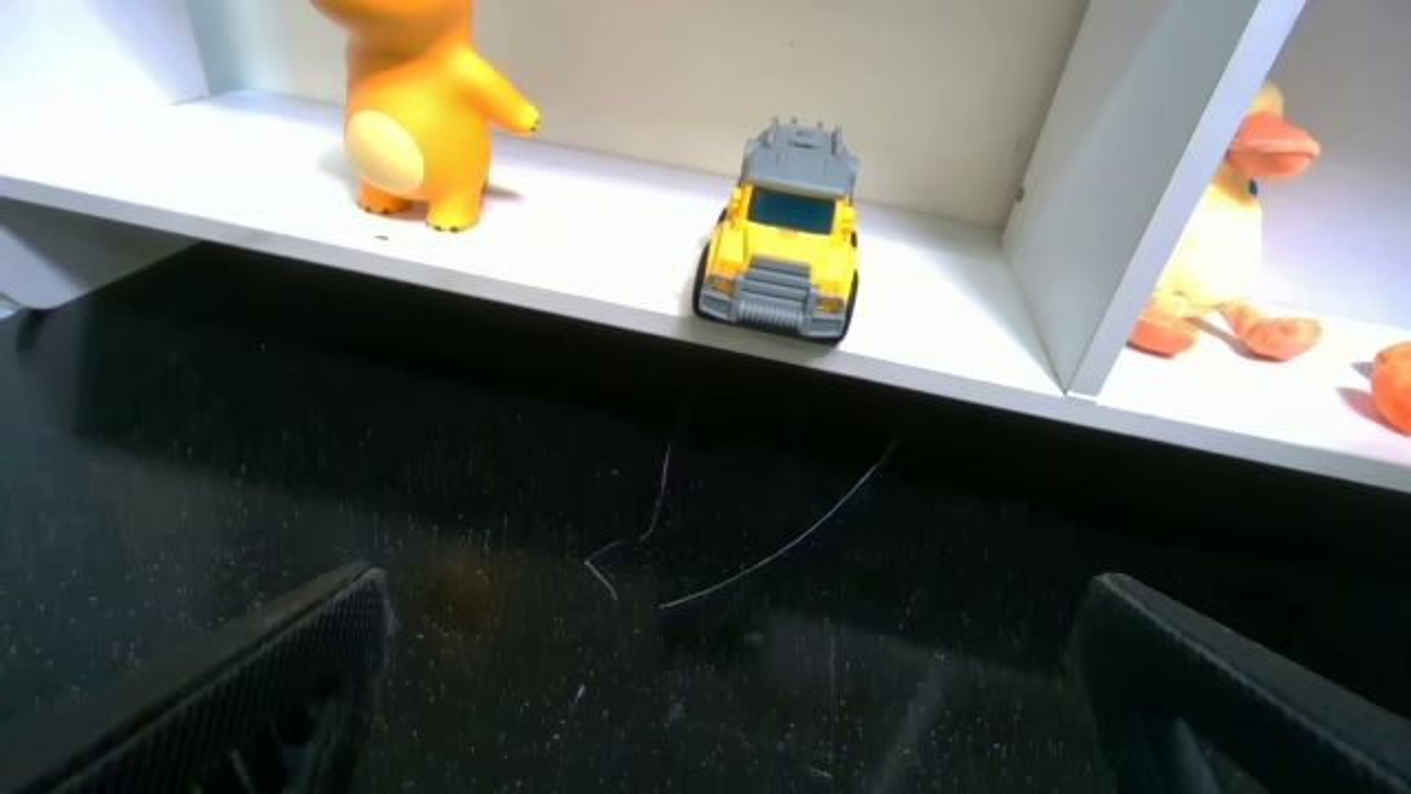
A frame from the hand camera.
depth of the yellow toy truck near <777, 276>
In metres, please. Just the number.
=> 0.263
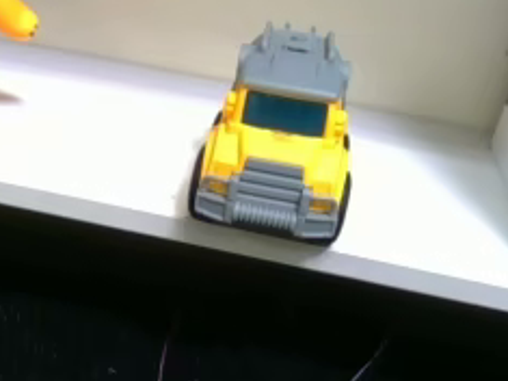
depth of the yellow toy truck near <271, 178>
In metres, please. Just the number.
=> 0.263
